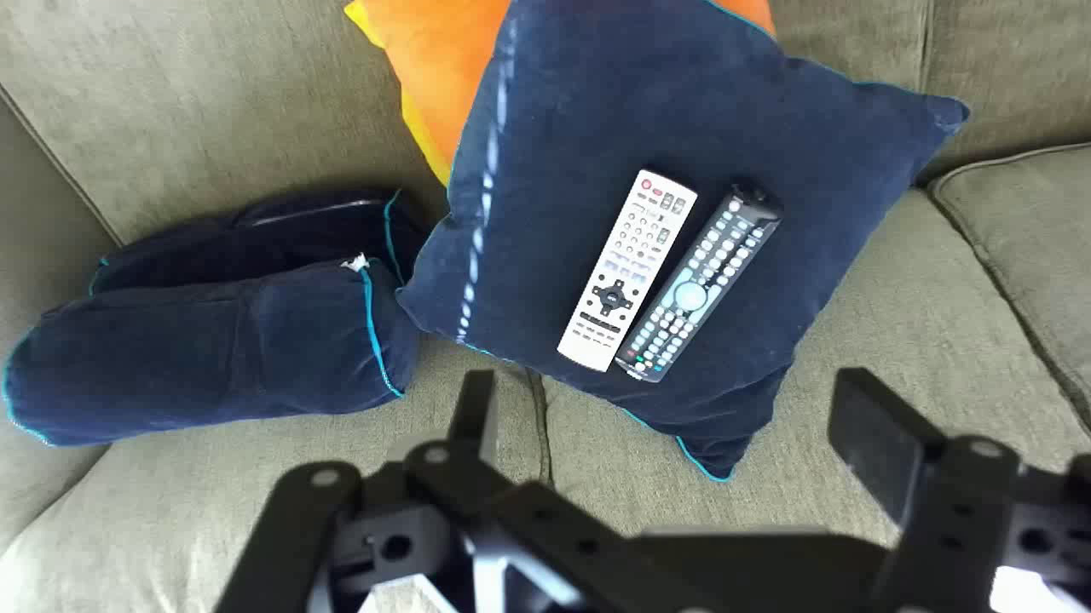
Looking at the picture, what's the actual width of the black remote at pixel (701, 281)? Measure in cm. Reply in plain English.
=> 4.6 centimetres wide.
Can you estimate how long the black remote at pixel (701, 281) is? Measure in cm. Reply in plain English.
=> It comes to about 19.9 centimetres.
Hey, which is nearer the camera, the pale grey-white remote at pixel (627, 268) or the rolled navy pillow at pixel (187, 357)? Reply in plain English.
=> The pale grey-white remote, it seems.
